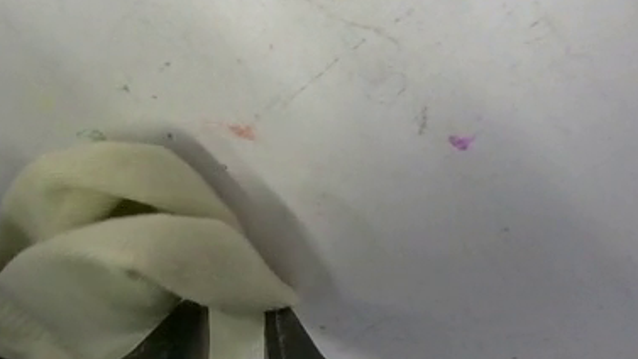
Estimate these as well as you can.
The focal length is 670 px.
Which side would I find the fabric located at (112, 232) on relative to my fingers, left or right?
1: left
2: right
1
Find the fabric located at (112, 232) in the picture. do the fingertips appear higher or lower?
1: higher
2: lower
2
